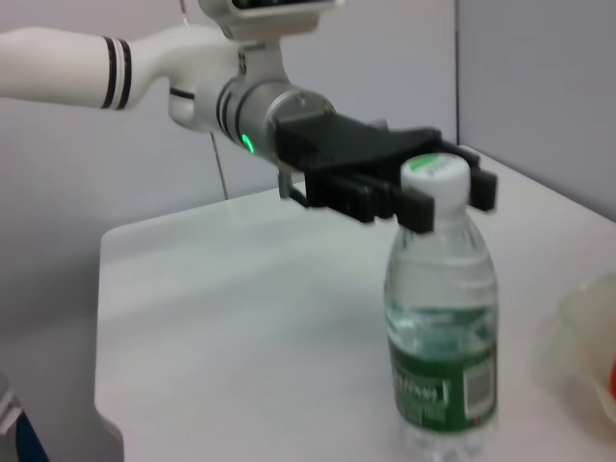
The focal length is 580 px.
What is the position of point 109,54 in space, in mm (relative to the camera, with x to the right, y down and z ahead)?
(-171, -148, 490)

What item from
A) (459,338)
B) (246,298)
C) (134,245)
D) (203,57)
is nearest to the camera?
(459,338)

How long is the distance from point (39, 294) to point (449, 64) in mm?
719

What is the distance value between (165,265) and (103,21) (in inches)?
12.64

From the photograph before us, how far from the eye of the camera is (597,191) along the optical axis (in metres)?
0.718

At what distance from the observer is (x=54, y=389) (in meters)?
0.949

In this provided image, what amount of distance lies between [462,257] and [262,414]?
0.779ft

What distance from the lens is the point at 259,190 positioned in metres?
0.923

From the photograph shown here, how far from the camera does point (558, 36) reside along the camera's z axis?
27.95 inches

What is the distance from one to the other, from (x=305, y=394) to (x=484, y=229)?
33.4cm

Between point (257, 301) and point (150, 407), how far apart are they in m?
0.168

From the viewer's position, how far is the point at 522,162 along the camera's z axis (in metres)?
0.842

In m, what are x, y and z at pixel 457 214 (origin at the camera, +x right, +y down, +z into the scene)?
(0.082, -0.010, 0.333)

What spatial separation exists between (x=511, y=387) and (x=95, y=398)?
36.3 cm

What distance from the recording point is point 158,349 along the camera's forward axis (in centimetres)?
58.4

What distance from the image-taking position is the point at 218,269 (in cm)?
71.4

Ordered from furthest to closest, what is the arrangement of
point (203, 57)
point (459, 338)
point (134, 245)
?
point (134, 245) → point (203, 57) → point (459, 338)

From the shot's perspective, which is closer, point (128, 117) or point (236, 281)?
point (236, 281)

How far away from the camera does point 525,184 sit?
81.1cm

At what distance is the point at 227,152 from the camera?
0.880 m

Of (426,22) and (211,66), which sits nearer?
(211,66)

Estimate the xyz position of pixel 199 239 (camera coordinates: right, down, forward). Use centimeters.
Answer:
(-15.6, 0.9, 79.2)

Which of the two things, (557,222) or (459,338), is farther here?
(557,222)
